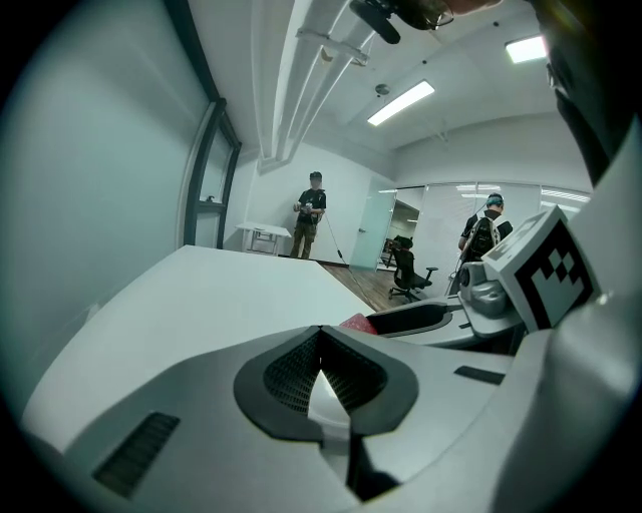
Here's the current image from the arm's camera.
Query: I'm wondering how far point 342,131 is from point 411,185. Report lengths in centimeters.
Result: 201 cm
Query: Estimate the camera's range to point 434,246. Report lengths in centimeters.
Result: 252 cm
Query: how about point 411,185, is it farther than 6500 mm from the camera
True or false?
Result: false
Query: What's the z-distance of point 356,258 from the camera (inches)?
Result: 147 in
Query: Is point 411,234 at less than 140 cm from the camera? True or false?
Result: false
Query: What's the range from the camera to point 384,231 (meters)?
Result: 3.77 m
